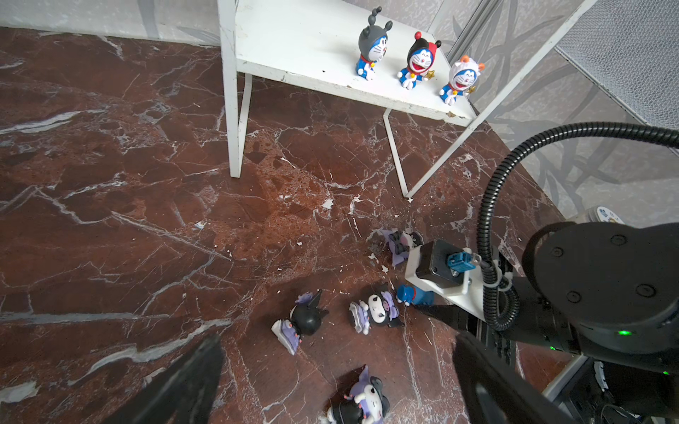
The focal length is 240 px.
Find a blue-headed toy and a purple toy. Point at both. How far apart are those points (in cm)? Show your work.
Blue-headed toy: at (373, 37), depth ≈ 23.0 cm
Purple toy: at (302, 323), depth ≈ 24.5 cm
Difference across the image ≈ 27.4 cm
Depth difference = 24.5 − 23.0 = 1.5 cm
Straight-line distance = √(difference across the image² + depth difference²) = √(27.4² + 1.5²) = 27.4 cm
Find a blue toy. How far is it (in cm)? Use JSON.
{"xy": [408, 295], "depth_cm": 30.9}
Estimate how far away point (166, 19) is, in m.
0.438
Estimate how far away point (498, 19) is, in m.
0.672
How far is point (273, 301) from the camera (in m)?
0.278
